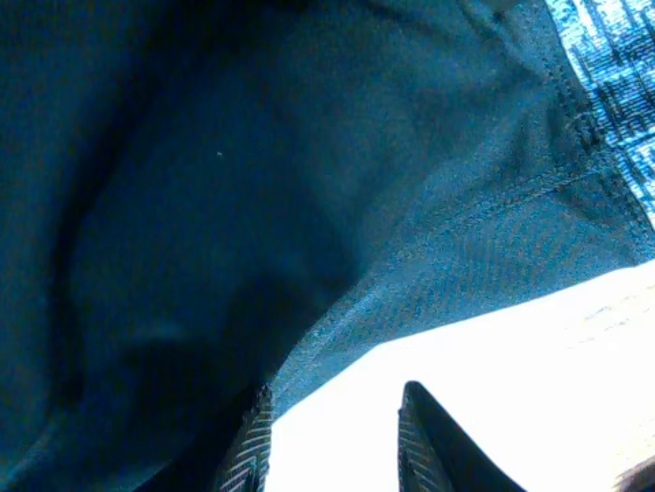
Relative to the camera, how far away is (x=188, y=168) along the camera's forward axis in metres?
0.117

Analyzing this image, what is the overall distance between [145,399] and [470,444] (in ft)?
0.322

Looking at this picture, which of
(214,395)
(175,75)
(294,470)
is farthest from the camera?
(294,470)

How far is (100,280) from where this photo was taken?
0.120 meters

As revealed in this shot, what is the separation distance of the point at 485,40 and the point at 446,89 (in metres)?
0.018

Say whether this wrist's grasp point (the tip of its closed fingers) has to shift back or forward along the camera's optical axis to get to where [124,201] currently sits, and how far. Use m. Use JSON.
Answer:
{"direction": "forward", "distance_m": 0.022}

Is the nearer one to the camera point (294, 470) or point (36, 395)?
point (36, 395)

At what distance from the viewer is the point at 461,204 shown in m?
0.142

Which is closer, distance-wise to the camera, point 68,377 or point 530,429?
point 68,377

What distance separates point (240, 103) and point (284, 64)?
1.5cm

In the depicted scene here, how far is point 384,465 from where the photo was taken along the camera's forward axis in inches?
7.45

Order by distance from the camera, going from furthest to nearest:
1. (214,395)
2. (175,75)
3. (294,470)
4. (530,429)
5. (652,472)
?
(652,472) > (530,429) > (294,470) > (214,395) > (175,75)

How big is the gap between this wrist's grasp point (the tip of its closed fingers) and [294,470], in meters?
0.102

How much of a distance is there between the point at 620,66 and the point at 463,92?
58 millimetres

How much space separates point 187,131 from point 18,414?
92 mm

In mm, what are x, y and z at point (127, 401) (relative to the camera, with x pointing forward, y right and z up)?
(128, -58, -45)

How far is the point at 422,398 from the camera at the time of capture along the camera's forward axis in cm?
8.3

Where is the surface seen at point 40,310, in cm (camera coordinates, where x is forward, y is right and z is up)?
(11.8, -7.7, -1.7)

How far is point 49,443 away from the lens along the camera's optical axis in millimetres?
128

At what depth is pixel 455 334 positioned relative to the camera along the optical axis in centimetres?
17.4

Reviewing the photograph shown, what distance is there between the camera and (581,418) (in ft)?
0.683

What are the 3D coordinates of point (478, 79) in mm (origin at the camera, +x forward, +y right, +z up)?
(131, 45, 49)

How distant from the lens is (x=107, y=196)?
11.6cm

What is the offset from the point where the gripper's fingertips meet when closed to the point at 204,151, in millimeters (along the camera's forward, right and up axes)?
(21, -32, 59)

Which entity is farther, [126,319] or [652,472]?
[652,472]

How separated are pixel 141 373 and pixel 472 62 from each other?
13.2 centimetres

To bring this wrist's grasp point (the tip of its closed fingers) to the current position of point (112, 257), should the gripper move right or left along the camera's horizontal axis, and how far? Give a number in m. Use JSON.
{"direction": "left", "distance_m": 0.057}
